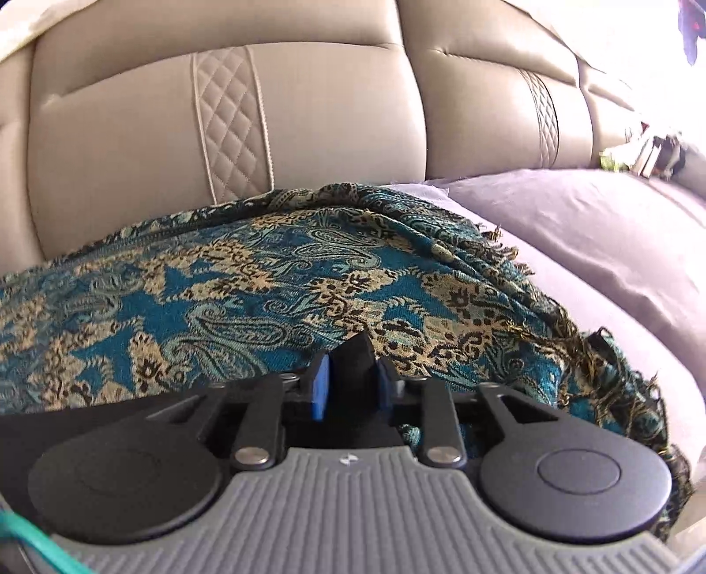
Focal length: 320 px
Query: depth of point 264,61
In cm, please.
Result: Roughly 37 centimetres.
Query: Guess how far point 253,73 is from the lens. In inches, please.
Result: 14 inches, roughly.
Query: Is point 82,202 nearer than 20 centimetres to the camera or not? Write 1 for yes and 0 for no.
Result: 0
